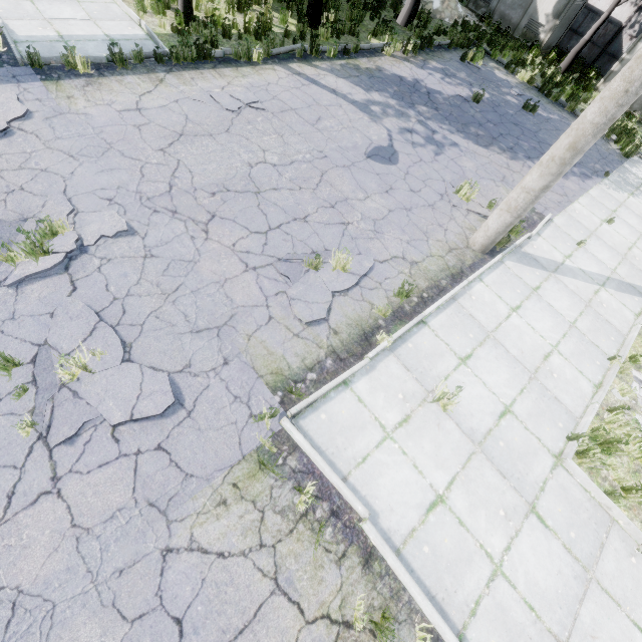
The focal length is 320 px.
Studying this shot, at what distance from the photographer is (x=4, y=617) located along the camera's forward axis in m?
2.83

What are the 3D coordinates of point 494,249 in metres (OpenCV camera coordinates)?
(4.01, -1.66, 7.44)

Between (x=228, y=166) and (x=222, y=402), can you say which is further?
(x=228, y=166)

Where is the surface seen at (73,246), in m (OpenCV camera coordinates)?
(-3.63, -1.10, 4.72)

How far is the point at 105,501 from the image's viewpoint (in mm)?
3408

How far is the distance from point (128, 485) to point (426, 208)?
7.62 metres

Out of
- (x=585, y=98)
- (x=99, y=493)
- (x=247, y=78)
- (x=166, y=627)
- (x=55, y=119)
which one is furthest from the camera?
(x=585, y=98)

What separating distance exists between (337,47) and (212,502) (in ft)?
42.7

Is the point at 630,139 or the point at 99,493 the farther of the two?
the point at 630,139

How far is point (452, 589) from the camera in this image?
3.79 metres

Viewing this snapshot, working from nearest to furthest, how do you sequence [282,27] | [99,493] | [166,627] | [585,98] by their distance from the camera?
1. [166,627]
2. [99,493]
3. [282,27]
4. [585,98]

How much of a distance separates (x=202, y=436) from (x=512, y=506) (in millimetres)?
4312

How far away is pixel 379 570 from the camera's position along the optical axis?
3701mm

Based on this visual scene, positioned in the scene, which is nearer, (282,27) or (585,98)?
(282,27)

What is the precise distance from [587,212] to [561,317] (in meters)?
5.08

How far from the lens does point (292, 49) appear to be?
10.1 metres

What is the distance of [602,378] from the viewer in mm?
6176

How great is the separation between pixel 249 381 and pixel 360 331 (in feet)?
6.53

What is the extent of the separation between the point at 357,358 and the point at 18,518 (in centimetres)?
426

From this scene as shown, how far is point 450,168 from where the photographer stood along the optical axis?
8875mm

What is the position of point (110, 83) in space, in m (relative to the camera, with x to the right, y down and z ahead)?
(-4.61, -5.20, 7.04)

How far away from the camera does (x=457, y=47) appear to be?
48.2 ft

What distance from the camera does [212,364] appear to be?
4434mm
